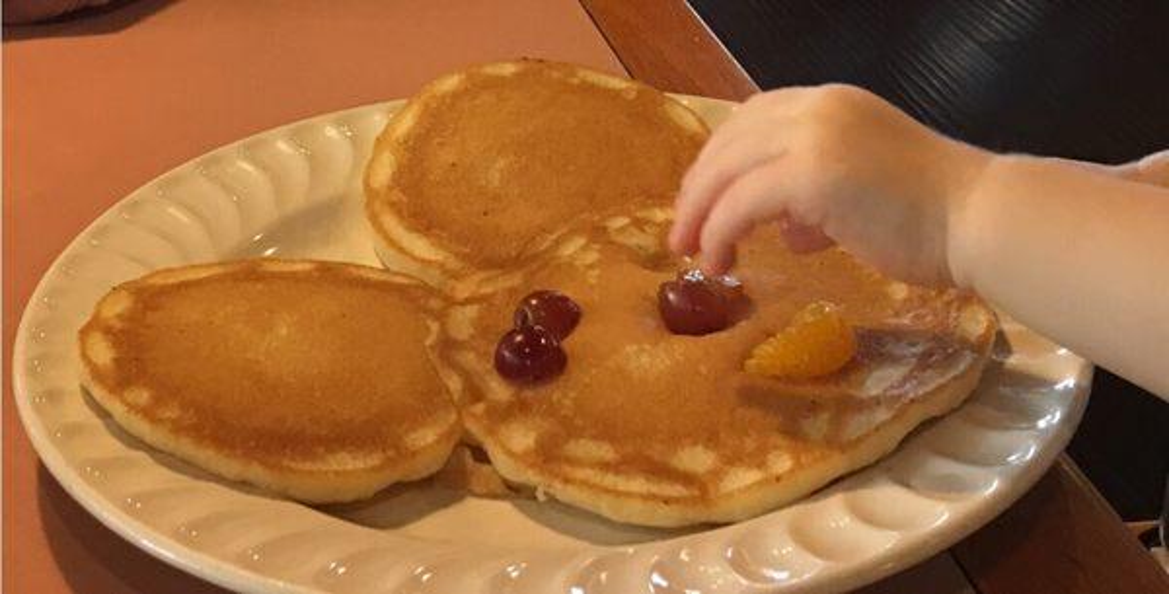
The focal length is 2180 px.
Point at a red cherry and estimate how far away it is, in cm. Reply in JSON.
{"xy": [700, 302], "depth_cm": 55.8}
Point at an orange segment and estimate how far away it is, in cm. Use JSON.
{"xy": [805, 345], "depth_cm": 53.8}
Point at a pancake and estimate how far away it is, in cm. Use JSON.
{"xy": [698, 388], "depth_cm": 53.8}
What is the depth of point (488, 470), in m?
0.541
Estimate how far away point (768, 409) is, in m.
0.533
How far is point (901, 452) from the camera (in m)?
0.530
